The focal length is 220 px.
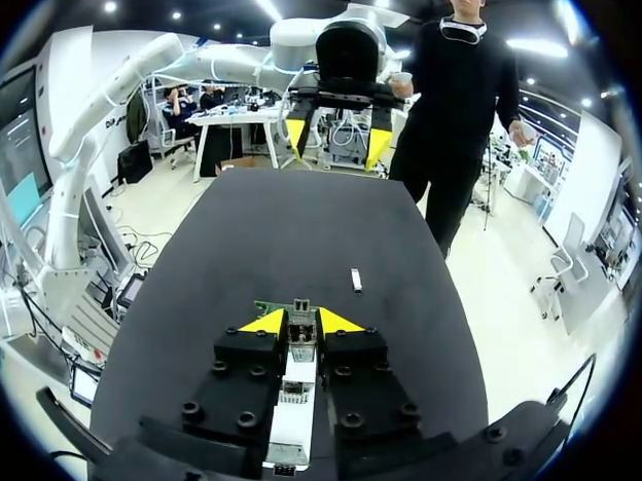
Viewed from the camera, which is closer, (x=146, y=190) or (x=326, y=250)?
(x=326, y=250)

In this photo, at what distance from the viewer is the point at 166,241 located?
4.818 feet

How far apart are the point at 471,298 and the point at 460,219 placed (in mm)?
873

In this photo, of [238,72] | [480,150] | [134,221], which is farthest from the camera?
[134,221]

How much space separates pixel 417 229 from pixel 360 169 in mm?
2288

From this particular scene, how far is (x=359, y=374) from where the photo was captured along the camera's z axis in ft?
0.22

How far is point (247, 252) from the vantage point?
44.6 centimetres

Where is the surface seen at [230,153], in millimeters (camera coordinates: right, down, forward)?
(-1038, -1009, 2231)

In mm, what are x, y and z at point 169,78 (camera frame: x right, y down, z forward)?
(-402, -435, 350)

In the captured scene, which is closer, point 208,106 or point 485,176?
point 208,106

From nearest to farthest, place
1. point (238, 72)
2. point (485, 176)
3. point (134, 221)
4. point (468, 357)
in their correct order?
point (468, 357), point (238, 72), point (134, 221), point (485, 176)

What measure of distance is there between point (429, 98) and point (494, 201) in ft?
8.51

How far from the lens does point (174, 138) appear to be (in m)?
2.21

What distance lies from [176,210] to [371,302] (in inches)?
82.78

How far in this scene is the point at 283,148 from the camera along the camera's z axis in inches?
99.28

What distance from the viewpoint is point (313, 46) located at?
25.7 centimetres

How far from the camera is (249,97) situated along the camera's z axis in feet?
7.36

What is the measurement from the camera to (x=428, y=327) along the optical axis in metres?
0.34

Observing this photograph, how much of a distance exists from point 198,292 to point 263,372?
364 mm

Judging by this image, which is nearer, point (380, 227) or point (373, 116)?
point (373, 116)

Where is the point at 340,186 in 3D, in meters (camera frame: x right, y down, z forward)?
(0.061, -0.172, 0.678)

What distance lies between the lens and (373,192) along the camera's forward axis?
2.203 feet

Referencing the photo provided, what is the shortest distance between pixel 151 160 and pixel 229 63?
3306 millimetres
